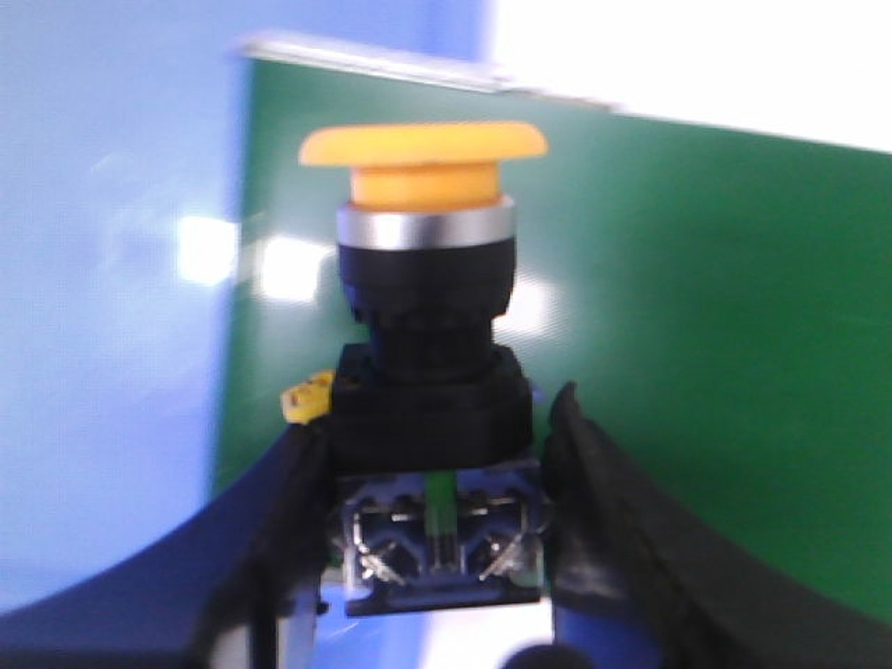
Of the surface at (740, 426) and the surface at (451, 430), the surface at (451, 430) is higher.
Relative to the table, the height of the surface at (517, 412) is 9.1 centimeters.
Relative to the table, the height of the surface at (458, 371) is 9.4 centimeters.
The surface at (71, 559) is 0.0 centimeters above the table.
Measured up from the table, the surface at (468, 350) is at 9.4 centimeters.
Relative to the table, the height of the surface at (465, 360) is 9.3 centimeters.
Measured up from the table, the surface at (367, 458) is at 9.3 centimeters.
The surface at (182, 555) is 13.2 centimeters above the table.
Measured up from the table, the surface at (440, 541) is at 9.1 centimeters.
